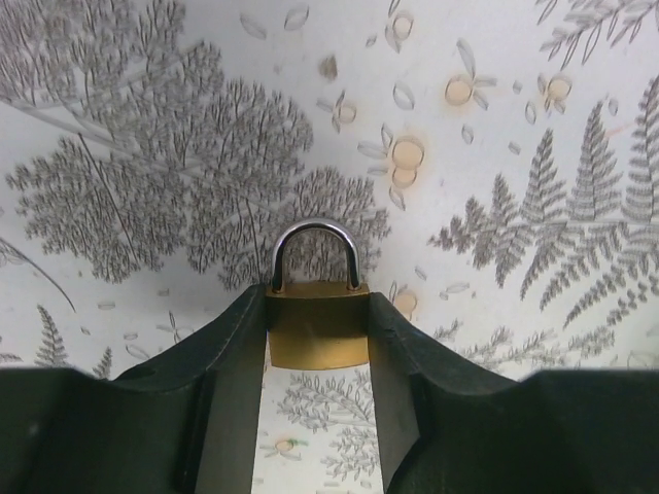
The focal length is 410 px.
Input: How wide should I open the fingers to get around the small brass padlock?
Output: 3.5 cm.
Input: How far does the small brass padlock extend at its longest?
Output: 5.5 cm.
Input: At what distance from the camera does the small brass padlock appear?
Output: 14.0 cm.
